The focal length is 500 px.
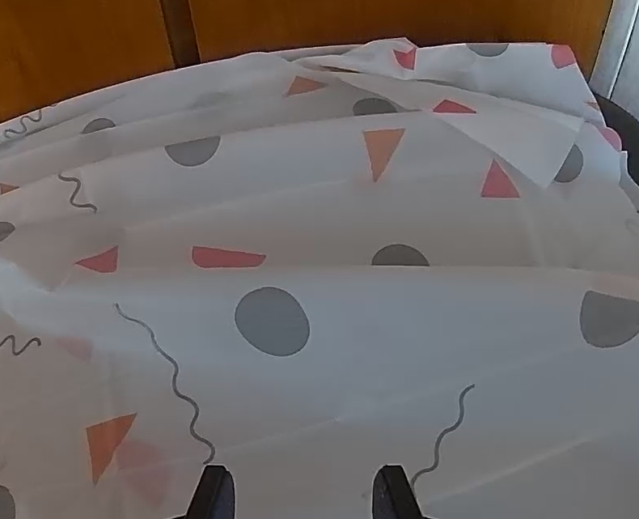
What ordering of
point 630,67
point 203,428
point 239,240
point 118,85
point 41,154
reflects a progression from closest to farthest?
point 203,428, point 239,240, point 41,154, point 118,85, point 630,67

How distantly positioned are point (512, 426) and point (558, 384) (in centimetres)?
2.6

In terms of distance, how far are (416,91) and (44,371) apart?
0.895ft

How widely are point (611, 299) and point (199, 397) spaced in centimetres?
17.5

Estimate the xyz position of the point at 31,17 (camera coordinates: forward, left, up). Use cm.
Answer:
(28.2, 19.9, 18.3)

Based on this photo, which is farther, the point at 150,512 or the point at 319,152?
the point at 319,152

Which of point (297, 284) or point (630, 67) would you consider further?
point (630, 67)

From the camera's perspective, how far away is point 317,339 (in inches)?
7.67

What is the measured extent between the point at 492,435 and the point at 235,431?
0.350 ft

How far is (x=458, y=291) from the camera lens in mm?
183

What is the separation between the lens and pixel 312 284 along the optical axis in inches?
7.57

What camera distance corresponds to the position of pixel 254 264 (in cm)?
24.8

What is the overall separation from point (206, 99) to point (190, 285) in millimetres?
191

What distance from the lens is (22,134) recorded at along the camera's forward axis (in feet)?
1.062

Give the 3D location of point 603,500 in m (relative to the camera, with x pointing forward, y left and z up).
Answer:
(0.166, -0.122, -0.095)

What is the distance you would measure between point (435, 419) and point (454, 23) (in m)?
0.329

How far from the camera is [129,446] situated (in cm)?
19.1

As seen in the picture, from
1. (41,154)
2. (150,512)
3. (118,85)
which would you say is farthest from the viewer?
(118,85)

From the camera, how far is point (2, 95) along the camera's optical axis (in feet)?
1.033

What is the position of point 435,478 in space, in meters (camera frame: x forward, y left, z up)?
(0.177, -0.046, -0.084)

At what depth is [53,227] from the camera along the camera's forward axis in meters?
0.254

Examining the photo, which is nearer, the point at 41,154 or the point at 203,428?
the point at 203,428

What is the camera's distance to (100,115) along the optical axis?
333mm
